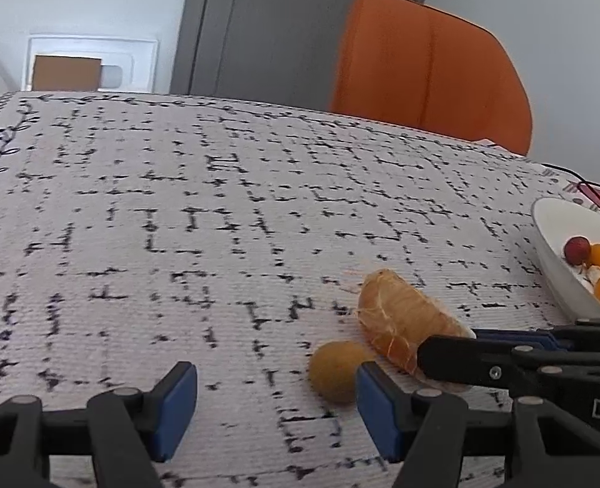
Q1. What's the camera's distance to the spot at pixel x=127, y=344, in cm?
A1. Its depth is about 17.5 cm.

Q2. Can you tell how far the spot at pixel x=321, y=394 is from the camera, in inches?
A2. Somewhere near 7.1 in.

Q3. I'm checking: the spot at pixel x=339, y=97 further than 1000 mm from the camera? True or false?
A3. False.

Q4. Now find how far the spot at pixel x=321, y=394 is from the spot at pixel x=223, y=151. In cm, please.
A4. ~22.3 cm

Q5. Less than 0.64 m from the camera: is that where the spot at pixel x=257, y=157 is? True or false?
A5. True.

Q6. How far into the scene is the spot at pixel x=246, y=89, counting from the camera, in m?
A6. It's roughly 1.645 m from the lens.

